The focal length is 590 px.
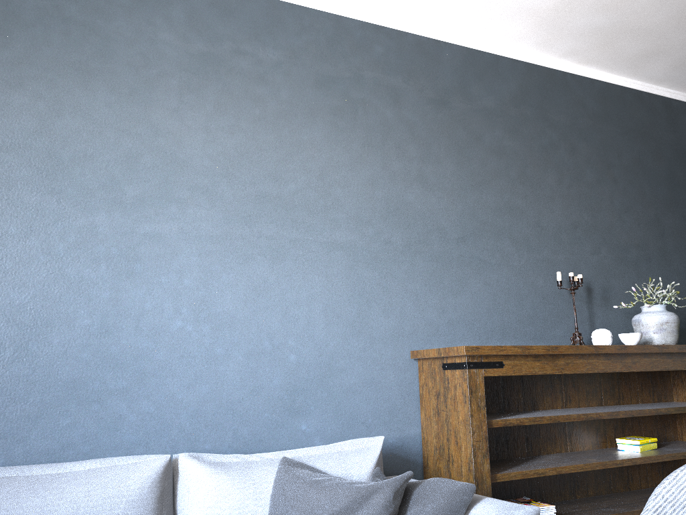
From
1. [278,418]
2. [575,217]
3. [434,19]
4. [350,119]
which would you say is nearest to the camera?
[278,418]

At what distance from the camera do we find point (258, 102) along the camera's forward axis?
2876 millimetres

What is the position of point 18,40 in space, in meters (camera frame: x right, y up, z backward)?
(-1.35, 0.94, -2.46)

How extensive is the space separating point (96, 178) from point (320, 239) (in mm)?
1031

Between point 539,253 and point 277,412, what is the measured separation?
1.80 meters

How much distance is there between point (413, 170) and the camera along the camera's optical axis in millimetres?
3189

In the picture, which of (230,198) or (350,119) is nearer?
(230,198)

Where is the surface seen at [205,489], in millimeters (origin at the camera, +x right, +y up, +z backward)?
(-493, -794, -2126)

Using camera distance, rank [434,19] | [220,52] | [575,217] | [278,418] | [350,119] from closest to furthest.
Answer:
1. [278,418]
2. [220,52]
3. [350,119]
4. [434,19]
5. [575,217]

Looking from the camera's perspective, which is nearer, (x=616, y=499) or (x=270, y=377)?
(x=270, y=377)

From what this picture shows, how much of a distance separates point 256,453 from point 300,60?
1.92m

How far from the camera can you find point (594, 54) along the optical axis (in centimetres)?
374

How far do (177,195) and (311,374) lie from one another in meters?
1.01

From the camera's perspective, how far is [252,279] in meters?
2.70

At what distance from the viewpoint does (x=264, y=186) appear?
2812mm

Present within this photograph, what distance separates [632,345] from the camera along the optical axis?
2992 mm

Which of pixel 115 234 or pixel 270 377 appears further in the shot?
pixel 270 377

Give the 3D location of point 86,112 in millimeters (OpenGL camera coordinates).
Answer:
(-1090, 657, -2527)

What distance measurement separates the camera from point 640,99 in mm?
4102

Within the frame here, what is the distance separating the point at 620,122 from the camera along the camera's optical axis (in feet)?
13.0

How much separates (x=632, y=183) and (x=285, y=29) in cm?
247

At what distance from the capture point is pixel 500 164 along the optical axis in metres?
3.46

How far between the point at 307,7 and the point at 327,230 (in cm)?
119
